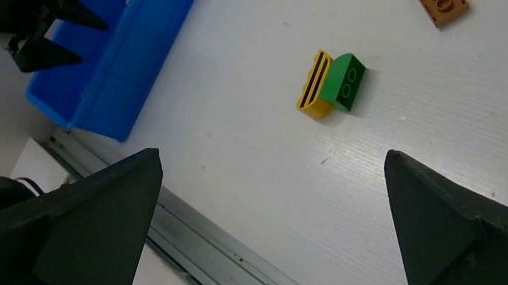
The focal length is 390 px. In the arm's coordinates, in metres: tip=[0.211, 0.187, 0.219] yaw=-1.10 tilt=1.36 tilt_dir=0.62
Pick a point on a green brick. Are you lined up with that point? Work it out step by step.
Green brick: pixel (345, 74)
Going straight down, the gripper lands at: (431, 228)
Gap right in the image: about -0.047 m
Gap up in the image: about 0.135 m
Image right, in the arm's axes = (cos(yaw), sin(yaw)) = (cos(-1.10), sin(-1.10)) = (0.454, -0.891)
Image up, in the arm's axes = (-sin(yaw), cos(yaw)) = (0.891, 0.454)
Move = gap right * image right + gap up * image up = -0.047 * (0.454, -0.891) + 0.135 * (0.891, 0.454) = (0.099, 0.103) m
New position = tip + move = (0.211, 0.187) + (0.099, 0.103) = (0.310, 0.290) m
Length of the move = sqrt(0.099^2 + 0.103^2) = 0.143 m
Lined up (within 0.02 m)? 0.143 >= 0.02, so no
